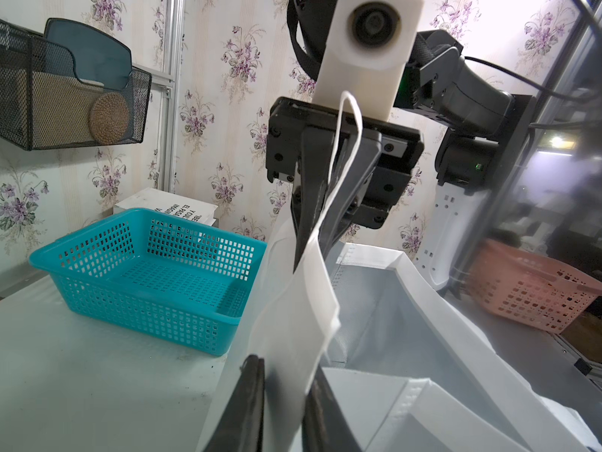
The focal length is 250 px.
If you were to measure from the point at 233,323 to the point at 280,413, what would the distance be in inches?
11.91

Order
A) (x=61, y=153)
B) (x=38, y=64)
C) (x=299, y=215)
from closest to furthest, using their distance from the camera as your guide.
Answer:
(x=299, y=215)
(x=38, y=64)
(x=61, y=153)

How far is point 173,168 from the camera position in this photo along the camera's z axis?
33.10 inches

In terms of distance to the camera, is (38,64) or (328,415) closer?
(328,415)

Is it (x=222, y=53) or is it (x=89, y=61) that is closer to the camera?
(x=89, y=61)

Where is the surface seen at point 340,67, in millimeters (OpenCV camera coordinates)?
(22, -83, 143)

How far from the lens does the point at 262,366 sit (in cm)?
8.7

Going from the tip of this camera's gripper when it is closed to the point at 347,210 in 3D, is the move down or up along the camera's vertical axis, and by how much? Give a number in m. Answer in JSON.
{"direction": "up", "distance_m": 0.058}

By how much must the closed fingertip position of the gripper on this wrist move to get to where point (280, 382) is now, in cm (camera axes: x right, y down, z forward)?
(0.0, -0.4, -1.7)

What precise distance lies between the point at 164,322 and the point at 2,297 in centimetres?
31.2

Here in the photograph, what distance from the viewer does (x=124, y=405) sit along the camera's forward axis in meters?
0.31

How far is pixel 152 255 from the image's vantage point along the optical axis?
0.59m

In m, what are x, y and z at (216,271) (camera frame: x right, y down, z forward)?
(-0.206, 0.103, 0.599)

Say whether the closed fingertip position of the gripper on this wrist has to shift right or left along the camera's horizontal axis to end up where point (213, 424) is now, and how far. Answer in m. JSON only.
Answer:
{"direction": "left", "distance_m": 0.055}

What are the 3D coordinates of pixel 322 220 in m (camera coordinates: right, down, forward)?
(0.011, -0.002, 0.130)

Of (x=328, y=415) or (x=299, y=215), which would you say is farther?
(x=299, y=215)

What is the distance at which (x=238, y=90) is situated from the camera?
766mm

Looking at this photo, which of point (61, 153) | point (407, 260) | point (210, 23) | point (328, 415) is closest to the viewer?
point (328, 415)

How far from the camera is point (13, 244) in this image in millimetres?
430

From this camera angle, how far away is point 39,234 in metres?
0.47

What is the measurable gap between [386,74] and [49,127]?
0.49 meters

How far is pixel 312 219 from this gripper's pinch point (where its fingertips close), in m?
0.06

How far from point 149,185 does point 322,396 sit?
89.9 centimetres

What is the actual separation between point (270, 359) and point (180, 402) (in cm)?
34.7

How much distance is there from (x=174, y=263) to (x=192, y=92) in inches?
20.16

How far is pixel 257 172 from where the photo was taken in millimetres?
842

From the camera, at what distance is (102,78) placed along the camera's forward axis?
0.44m
